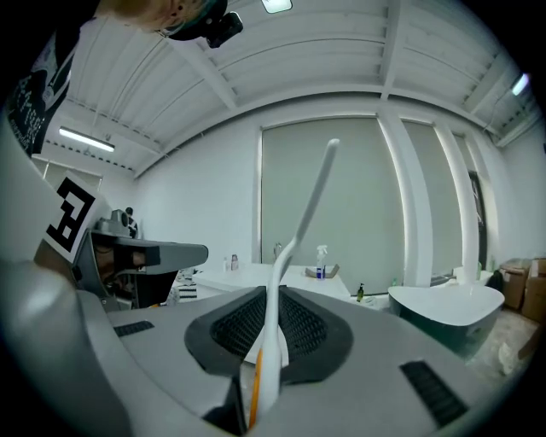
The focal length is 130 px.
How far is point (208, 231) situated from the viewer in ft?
4.660

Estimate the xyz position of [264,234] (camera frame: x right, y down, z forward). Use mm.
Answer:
(-110, 162, 1429)

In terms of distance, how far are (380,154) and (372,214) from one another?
2.407 feet

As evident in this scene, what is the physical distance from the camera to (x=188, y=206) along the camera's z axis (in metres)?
1.595

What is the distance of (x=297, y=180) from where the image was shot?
1.390m

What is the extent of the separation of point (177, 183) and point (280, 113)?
184.4cm

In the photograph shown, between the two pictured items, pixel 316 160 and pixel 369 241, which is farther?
pixel 316 160

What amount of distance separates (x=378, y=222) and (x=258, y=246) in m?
1.290

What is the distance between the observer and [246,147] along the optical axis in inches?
55.76

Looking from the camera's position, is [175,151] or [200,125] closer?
[200,125]

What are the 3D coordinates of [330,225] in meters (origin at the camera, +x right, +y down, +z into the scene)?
(0.573, 0.060, 1.242)

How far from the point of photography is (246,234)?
1.265 meters

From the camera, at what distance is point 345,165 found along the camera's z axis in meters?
1.257

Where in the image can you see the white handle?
(294, 248)

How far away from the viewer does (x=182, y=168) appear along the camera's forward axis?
1766 mm

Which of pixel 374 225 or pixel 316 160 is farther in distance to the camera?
pixel 316 160

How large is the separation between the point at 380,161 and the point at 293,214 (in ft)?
3.891

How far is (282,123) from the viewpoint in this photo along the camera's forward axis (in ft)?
4.914
